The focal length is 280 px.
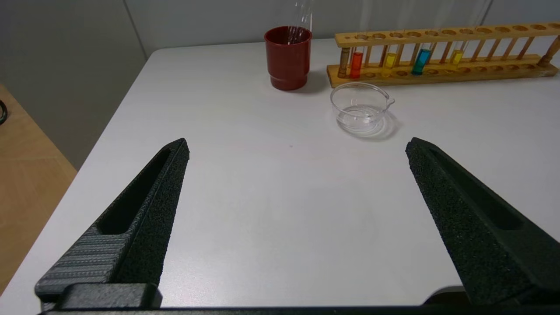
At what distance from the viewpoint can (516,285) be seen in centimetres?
6.6

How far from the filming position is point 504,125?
0.422 meters

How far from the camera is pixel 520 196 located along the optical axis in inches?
13.14

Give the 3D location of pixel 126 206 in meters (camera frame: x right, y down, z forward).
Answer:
(-0.045, 0.015, 0.083)

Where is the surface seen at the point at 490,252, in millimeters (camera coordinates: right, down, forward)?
(56, 26, 74)

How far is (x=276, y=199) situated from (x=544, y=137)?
1.300ft

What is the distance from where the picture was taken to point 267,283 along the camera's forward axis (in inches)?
10.96

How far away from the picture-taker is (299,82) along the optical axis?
515mm

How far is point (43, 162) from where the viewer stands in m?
1.512

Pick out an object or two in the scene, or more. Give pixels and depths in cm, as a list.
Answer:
- red tube [356,65]: 50.2 cm
- yellow tube [389,65]: 52.2 cm

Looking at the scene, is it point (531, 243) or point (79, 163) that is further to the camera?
point (79, 163)

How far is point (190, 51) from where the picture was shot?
65.1 centimetres

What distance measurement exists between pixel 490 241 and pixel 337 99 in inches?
17.16

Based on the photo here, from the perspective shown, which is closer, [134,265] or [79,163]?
[134,265]

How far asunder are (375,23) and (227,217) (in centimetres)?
58.4

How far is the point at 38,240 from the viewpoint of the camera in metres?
0.325

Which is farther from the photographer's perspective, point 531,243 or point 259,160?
point 259,160

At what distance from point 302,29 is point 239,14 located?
21.9 cm
